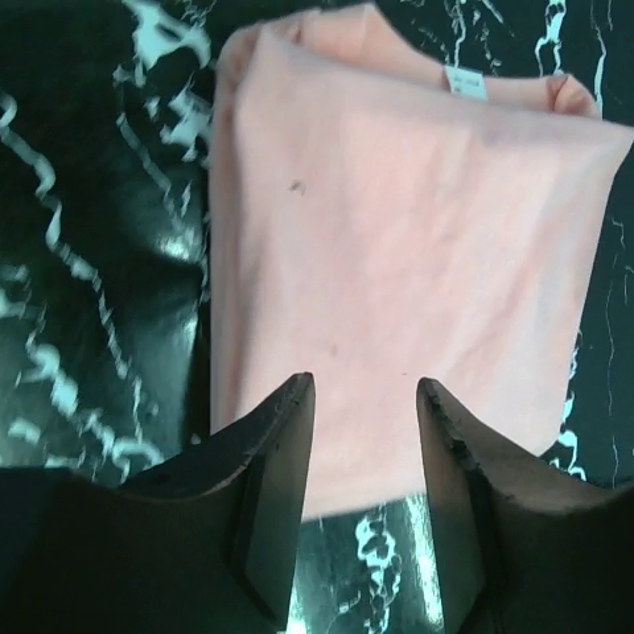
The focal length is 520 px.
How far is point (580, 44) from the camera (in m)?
0.310
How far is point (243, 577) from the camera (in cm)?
7.1
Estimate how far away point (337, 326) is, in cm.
22.2
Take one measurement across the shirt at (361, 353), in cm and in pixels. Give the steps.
Real size ≈ 23.2 cm
Edges: (320, 514), (436, 62)
Size in the image = √((436 - 320)² + (514 - 62)²) = 467 px
